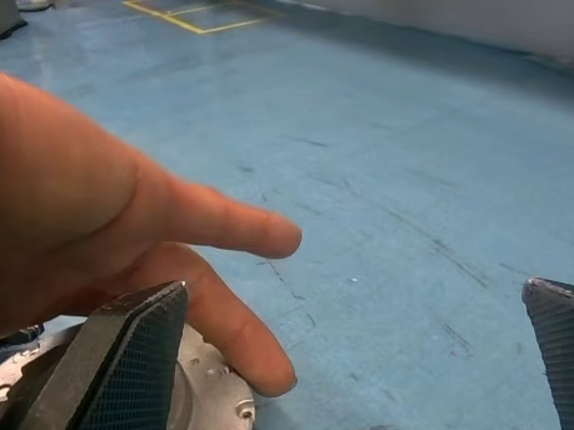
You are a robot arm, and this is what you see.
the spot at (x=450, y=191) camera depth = 32.6 cm
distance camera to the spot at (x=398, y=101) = 47.1 cm
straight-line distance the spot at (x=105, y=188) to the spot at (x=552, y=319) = 10.0 cm
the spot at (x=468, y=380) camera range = 19.9 cm
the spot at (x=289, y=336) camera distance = 22.5 cm
